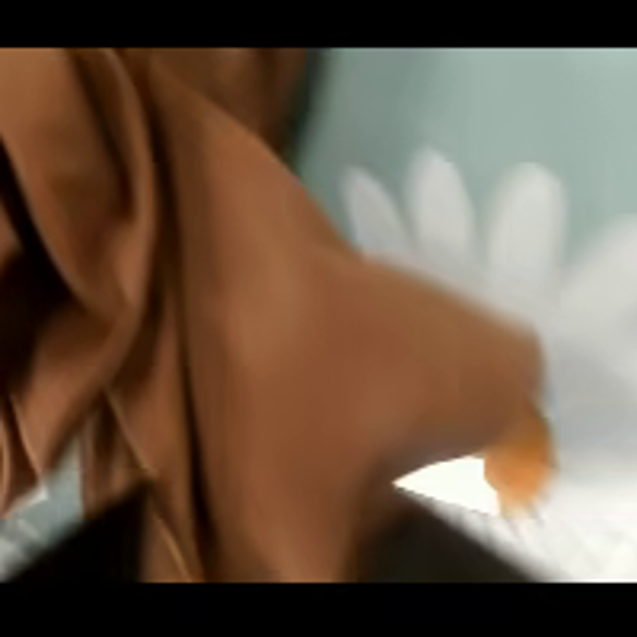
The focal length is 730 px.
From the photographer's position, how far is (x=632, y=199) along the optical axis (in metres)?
0.131

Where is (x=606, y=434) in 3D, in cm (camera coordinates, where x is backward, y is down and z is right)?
(-14.8, 2.3, 5.6)

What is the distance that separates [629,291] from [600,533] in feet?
0.176

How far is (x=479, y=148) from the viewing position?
0.482 ft

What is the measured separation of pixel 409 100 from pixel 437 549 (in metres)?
0.091

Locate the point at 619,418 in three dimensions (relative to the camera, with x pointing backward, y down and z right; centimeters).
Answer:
(-14.5, 1.9, 5.8)

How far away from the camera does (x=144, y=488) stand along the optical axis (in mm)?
176

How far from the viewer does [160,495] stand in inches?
6.75

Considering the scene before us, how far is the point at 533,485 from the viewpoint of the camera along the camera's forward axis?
0.162 m

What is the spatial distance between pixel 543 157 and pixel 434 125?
24 millimetres

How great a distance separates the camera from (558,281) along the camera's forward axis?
0.474 ft

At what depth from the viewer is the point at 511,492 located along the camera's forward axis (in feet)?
0.541

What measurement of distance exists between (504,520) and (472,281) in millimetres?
57

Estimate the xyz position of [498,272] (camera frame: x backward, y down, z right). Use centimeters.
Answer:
(-15.3, -0.9, 3.6)

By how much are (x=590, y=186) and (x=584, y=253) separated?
0.040 ft

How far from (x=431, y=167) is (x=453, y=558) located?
7.9cm

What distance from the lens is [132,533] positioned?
0.495 ft

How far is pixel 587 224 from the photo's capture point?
0.450 ft
